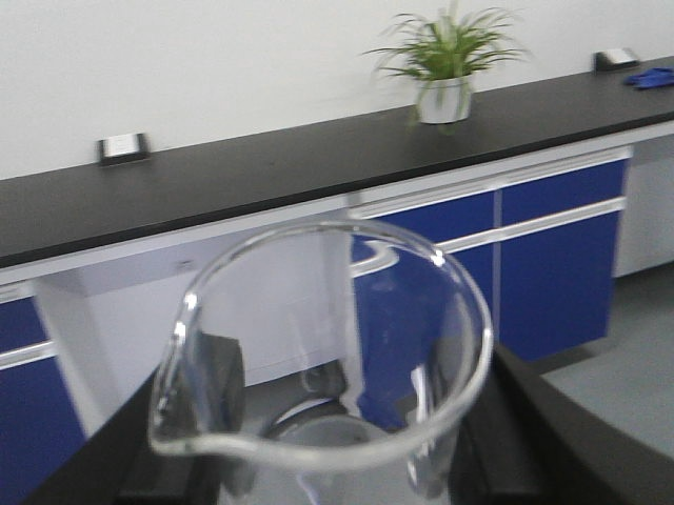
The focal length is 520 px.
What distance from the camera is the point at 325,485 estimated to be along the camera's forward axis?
77 mm

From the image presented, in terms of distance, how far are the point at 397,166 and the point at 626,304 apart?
4.091 feet

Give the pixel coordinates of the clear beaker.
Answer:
(326, 317)

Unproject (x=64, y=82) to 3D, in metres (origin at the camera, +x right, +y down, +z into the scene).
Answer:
(-0.809, -0.456, 1.562)

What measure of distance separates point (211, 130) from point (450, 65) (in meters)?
0.79

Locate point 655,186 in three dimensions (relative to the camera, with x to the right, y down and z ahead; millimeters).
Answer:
(1225, -187, 2019)

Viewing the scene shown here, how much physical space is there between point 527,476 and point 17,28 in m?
1.77

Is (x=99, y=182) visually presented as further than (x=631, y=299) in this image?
No

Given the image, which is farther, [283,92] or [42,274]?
[283,92]

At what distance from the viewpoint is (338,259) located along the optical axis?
0.12 m

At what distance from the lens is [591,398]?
1.56 meters

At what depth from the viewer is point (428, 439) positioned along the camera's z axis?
81 mm

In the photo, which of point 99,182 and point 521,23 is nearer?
point 99,182

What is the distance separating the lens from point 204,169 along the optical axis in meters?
1.50

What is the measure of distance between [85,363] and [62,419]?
147 mm

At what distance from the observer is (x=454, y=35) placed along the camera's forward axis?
5.040ft

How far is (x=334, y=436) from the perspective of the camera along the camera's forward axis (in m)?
0.11

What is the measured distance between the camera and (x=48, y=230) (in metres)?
1.20
